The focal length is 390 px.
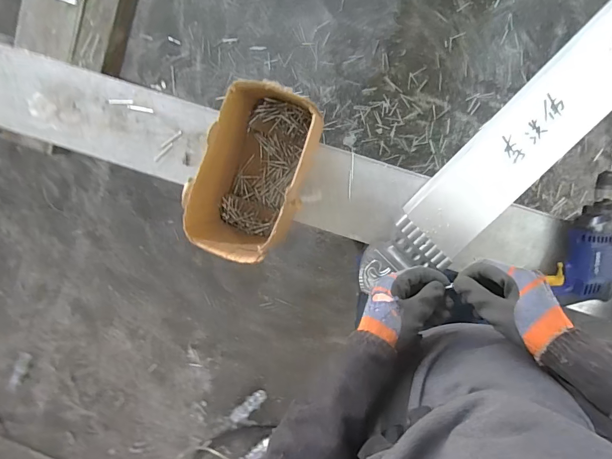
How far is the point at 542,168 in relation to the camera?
539 millimetres

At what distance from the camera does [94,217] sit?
1.497m

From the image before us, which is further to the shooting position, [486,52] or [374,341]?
[486,52]

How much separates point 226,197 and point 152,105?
222mm

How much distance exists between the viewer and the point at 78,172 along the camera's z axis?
1.445 m

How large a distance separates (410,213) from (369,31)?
891mm

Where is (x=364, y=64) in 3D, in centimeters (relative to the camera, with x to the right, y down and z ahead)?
(19.3, -53.7, 124.7)

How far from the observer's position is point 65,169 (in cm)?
145.0

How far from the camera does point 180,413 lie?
61.17 inches

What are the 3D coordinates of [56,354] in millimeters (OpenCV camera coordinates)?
(-970, 489, 1599)

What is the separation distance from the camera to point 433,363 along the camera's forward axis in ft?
1.508

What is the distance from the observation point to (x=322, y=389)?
16.63 inches

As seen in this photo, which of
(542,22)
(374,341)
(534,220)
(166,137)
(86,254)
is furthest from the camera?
(86,254)

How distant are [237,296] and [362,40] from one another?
3.234 feet

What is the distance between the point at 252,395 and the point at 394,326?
120.0 cm

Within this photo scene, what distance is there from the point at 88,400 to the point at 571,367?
1763 millimetres

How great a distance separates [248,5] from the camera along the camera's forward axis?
1.285 m

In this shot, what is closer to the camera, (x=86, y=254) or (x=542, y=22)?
(x=542, y=22)

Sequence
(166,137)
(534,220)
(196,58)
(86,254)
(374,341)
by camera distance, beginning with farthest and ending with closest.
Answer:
(86,254) → (196,58) → (166,137) → (534,220) → (374,341)

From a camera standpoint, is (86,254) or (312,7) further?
(86,254)

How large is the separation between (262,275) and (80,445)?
1055 mm

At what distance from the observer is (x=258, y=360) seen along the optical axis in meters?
1.523

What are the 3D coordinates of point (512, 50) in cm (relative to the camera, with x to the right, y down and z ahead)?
(64.9, -56.3, 115.9)
